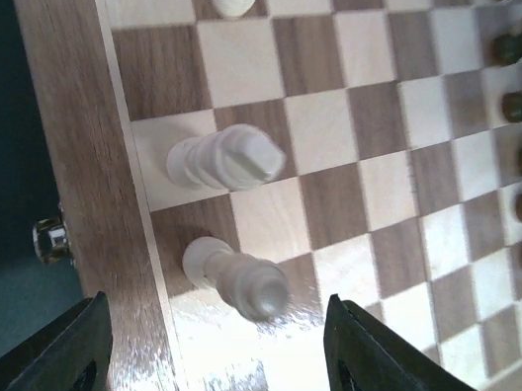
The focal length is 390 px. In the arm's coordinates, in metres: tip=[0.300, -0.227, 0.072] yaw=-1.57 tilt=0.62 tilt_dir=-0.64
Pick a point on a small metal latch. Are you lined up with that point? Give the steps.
Small metal latch: pixel (51, 247)
Going straight down, the gripper lands at: (174, 286)
Error right in the image ≈ -0.039 m
Error up in the image ≈ 0.014 m
Image right, in the arm's axes = (cos(yaw), sin(yaw)) = (cos(-1.57), sin(-1.57)) = (0.001, -1.000)
Image up, in the arm's axes = (-sin(yaw), cos(yaw)) = (1.000, 0.001)
Move = error right × image right + error up × image up = -0.039 × (0.001, -1.000) + 0.014 × (1.000, 0.001) = (0.014, 0.039) m
Target = tip + move = (0.300, -0.227) + (0.014, 0.039) = (0.314, -0.188) m
Length of the move = √(0.014² + 0.039²) = 0.041 m
Lined up (within 0.02 m)? 0.041 ≥ 0.02, so no
